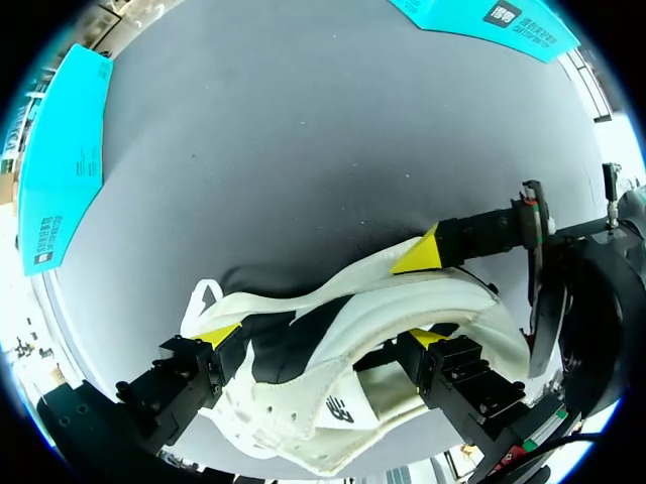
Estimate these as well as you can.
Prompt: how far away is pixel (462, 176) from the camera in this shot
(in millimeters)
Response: 147 mm or so.

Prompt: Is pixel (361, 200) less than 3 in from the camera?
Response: No.

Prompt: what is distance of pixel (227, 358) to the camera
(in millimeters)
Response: Its depth is about 81 mm.

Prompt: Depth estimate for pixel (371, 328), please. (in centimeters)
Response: 8.5 cm from the camera.

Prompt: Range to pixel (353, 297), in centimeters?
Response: 11.0 cm or so.

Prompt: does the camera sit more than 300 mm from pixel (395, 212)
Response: No.

